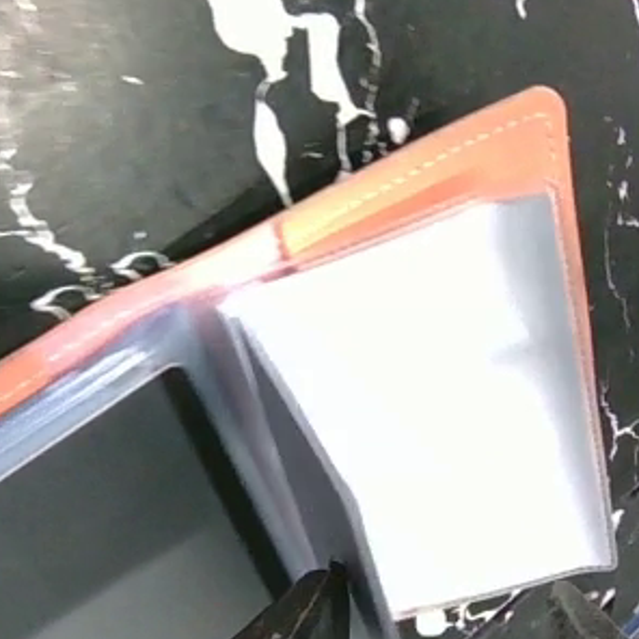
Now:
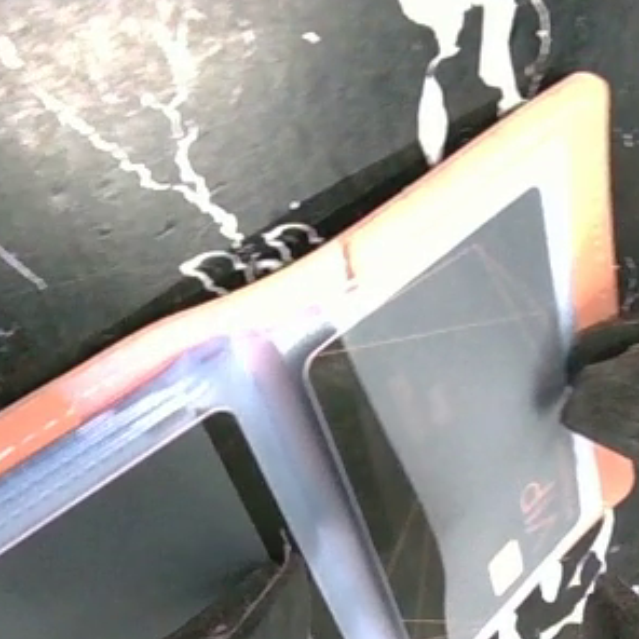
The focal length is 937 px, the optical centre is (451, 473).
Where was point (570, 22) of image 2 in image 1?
[401, 32]
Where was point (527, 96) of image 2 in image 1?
[367, 106]
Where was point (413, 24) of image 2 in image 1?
[235, 54]
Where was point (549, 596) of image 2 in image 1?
hidden
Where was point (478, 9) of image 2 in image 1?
[301, 33]
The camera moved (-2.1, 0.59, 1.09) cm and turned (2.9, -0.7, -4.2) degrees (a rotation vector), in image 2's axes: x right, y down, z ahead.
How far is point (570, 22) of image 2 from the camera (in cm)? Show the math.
In image 1: (401, 32)
Lens distortion: small
Corrected for the turn = (401, 32) rotated by (-2.9, 0.7, 4.2) degrees = (443, 87)
Shift in x = 443 - 570 = -127 px
Pixels from centre = 443 - 451 = -8 px
Depth = (focal length · move right - pixels from centre · move ahead) / shift = (937 · (-2.1) - (-8) · 1.09) / (-127) = (-1967.7 - (-8.72)) / (-127) = -1958.98 / (-127) = 15.4 cm
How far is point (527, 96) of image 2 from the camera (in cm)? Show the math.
In image 1: (367, 106)
Lens distortion: small
Corrected for the turn = (367, 106) rotated by (-2.9, 0.7, 4.2) degrees = (405, 155)
Shift in x = 405 - 527 = -122 px
Pixels from centre = 405 - 451 = -46 px
Depth = (focal length · move right - pixels from centre · move ahead) / shift = (937 · (-2.1) - (-46) · 1.09) / (-122) = (-1967.7 - (-50.14)) / (-122) = -1917.56 / (-122) = 15.7 cm
